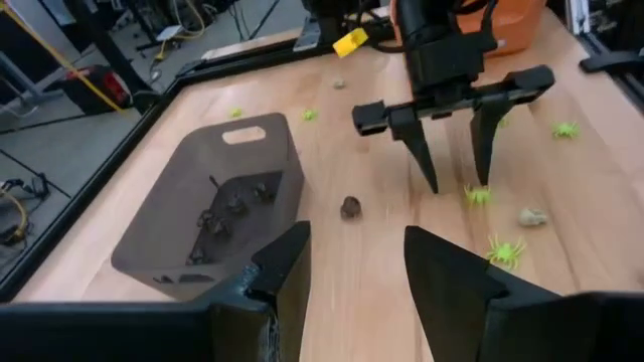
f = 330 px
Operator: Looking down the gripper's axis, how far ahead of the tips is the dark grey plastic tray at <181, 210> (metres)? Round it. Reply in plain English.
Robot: Along where the gripper points, the separation between its tips and the dark grey plastic tray at <181, 210> is 0.24 m.
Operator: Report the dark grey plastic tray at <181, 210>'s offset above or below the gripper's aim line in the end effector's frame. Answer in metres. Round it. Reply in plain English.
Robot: The TCP, moving up or down in the tool frame to center on the dark grey plastic tray at <181, 210>, needs to go 0.10 m down.
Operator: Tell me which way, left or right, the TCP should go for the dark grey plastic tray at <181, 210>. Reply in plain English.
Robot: With the gripper as reference, the dark grey plastic tray at <181, 210> sits to the left.
